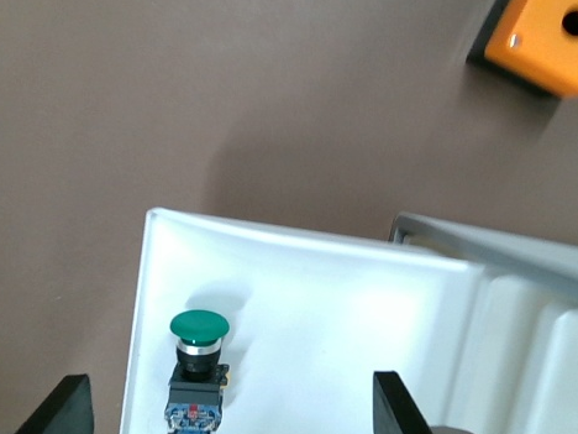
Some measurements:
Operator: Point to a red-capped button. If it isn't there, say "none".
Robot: none
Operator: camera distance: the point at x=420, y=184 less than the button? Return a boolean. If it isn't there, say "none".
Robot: false
